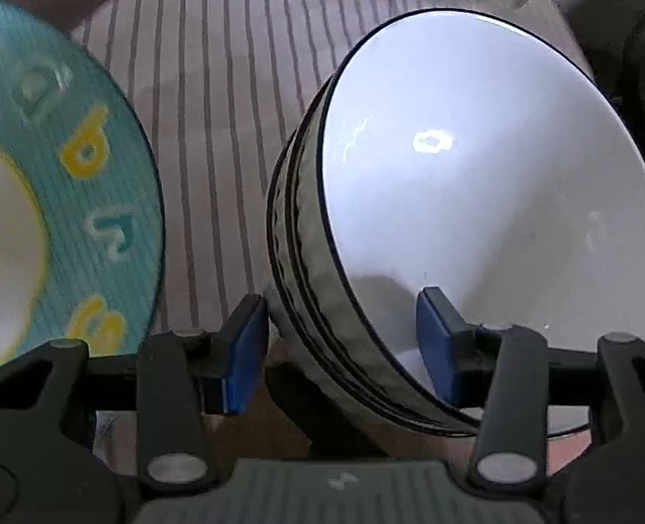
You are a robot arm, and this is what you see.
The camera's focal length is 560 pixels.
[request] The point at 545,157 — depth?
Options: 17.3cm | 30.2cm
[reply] 17.3cm
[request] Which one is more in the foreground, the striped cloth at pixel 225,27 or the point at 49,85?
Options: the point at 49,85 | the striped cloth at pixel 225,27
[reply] the point at 49,85
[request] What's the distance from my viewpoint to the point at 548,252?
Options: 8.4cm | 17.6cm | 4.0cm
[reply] 17.6cm
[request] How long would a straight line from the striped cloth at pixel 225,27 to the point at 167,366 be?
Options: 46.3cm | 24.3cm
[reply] 24.3cm
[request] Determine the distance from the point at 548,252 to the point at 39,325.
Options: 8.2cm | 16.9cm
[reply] 16.9cm
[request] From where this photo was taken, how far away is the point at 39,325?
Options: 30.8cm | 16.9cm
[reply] 16.9cm
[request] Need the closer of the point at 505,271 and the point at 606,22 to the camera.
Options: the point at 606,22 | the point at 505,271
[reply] the point at 505,271
